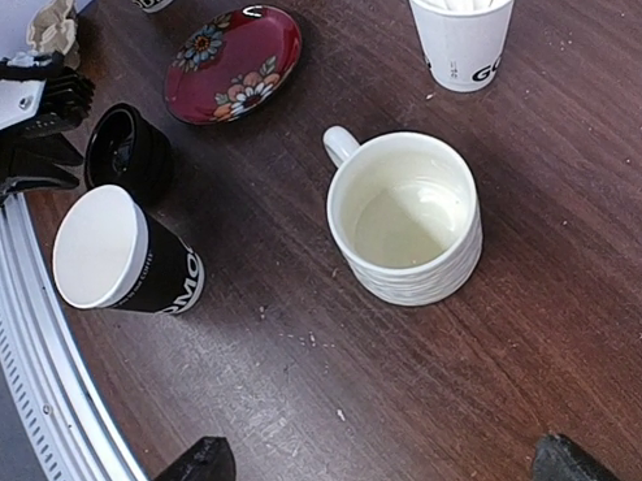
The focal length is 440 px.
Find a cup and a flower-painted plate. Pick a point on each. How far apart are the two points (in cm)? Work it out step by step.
Cup: pixel (402, 207), depth ≈ 31.8 cm
Flower-painted plate: pixel (241, 57), depth ≈ 42.5 cm
Gap in the image plane ≈ 23.0 cm
Depth gap = 42.5 - 31.8 = 10.7 cm
Total distance = sqrt(gap in the image plane^2 + depth gap^2) = sqrt(23.0^2 + 10.7^2) = 25.4 cm
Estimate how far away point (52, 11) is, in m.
0.528
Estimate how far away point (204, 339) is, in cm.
34.1
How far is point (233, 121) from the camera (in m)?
0.406
